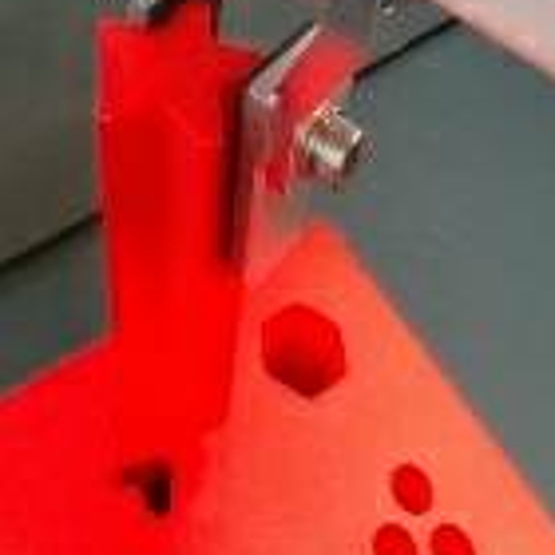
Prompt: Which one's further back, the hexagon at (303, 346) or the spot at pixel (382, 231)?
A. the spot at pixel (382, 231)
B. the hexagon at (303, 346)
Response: A

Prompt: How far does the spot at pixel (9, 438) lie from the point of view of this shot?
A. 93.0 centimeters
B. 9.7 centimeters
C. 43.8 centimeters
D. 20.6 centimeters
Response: D

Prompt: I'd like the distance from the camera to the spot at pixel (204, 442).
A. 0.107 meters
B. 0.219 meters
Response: B

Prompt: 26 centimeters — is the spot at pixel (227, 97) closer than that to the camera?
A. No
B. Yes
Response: B

